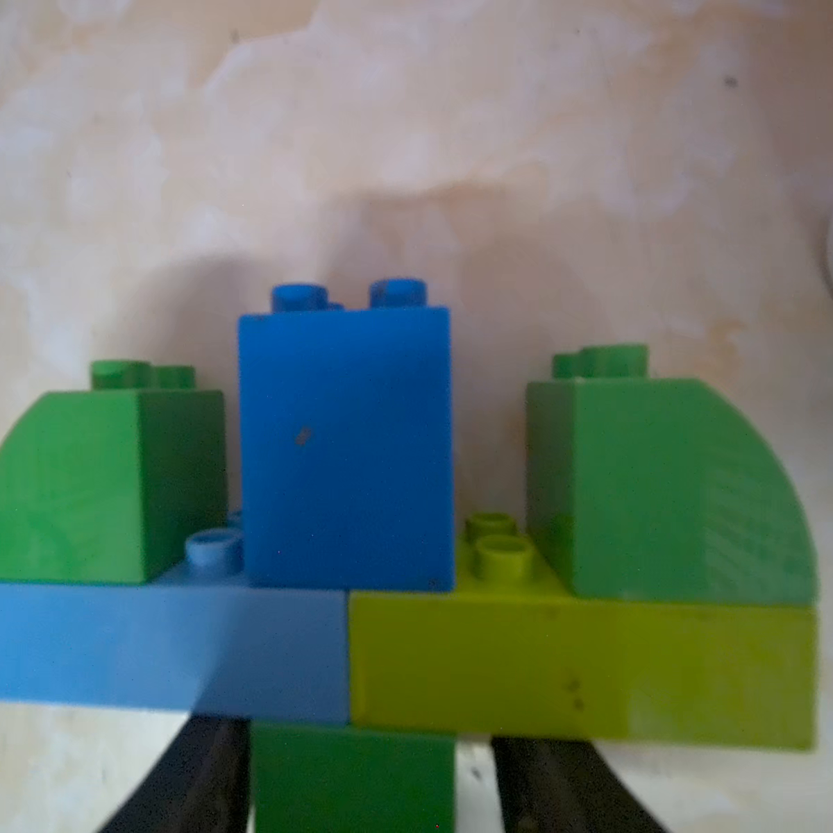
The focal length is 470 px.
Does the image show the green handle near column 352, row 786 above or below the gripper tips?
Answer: below
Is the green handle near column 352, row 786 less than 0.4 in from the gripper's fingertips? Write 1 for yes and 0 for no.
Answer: 0
